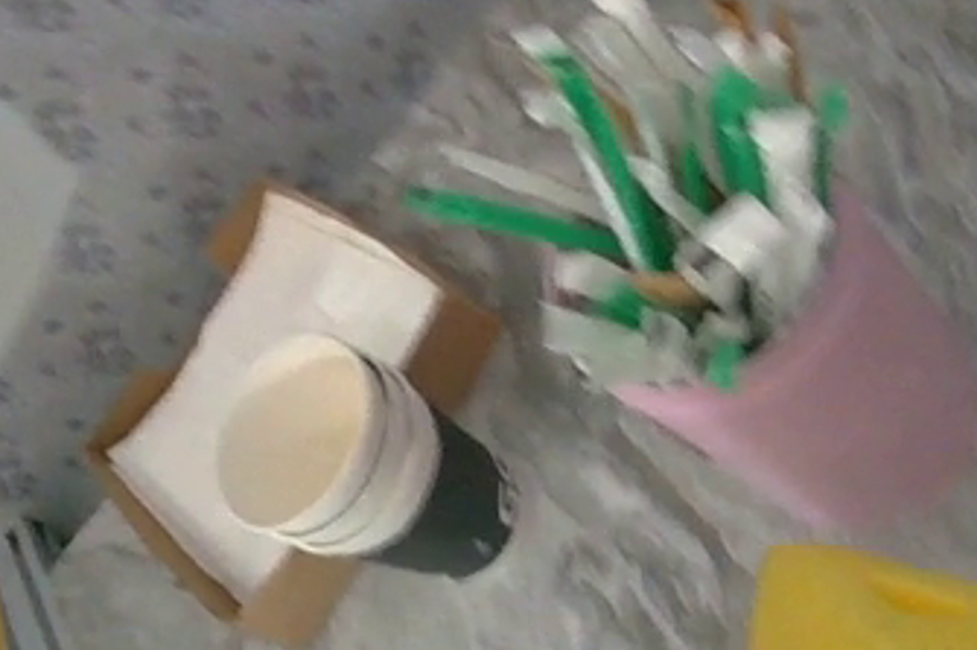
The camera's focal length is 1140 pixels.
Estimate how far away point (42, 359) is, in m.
0.781
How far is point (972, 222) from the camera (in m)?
0.490
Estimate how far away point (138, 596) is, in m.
0.707
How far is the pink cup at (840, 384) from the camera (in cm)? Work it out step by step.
True size: about 9.6 cm
Edges: (739, 475), (935, 300)
Size in pixels = sqrt((935 - 739)^2 + (475 - 300)^2) = 263 px
Depth = focal length * true size / size in pixels = 1140 * 9.6 / 263 = 41.6 cm
